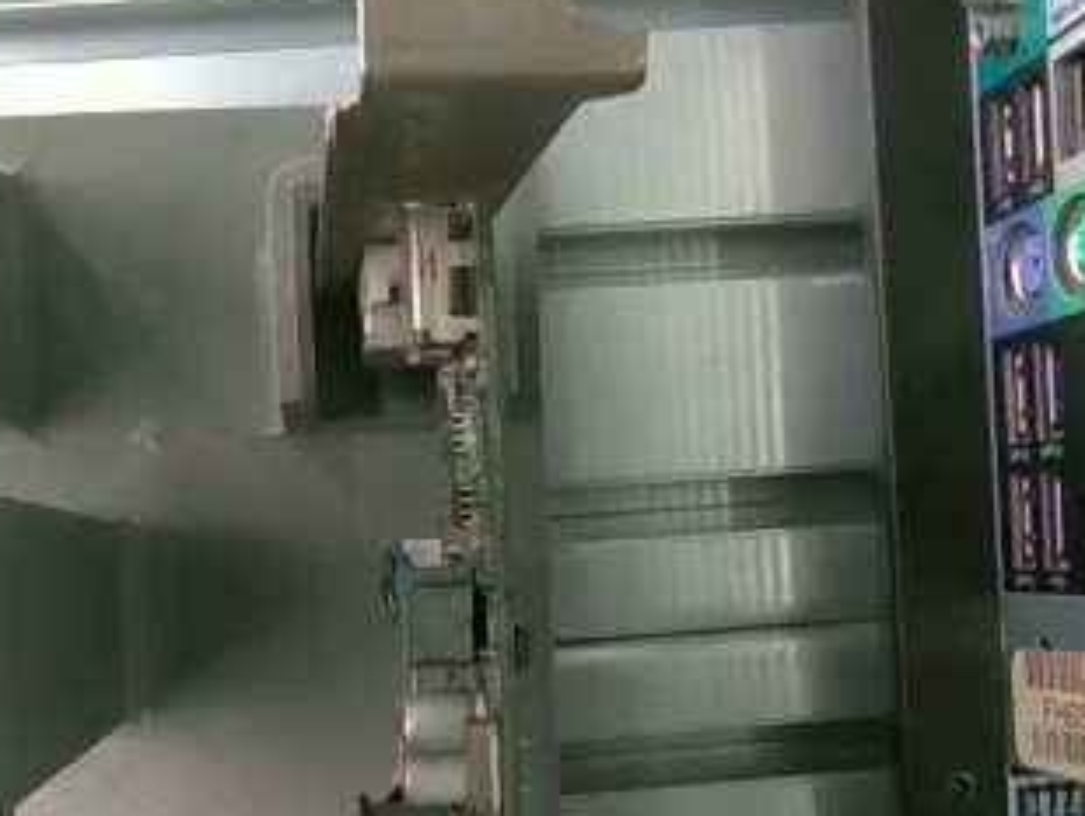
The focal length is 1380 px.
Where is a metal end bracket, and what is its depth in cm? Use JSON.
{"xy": [481, 61], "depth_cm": 9.0}
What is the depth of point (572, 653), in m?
0.220
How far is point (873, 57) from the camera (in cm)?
19.8
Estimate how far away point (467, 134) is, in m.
0.103
